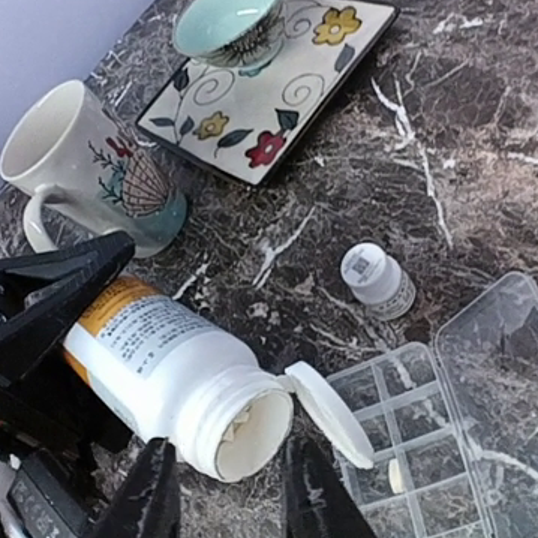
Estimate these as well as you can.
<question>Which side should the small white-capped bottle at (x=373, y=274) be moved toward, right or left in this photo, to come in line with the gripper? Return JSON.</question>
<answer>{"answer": "left"}</answer>
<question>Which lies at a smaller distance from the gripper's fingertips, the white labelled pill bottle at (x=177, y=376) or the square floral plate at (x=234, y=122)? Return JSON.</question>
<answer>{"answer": "white labelled pill bottle"}</answer>
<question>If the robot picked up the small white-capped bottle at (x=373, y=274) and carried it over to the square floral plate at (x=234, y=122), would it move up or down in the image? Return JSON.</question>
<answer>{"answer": "up"}</answer>
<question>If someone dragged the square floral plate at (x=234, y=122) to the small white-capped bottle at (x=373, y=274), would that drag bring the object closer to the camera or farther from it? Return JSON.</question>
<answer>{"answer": "closer"}</answer>
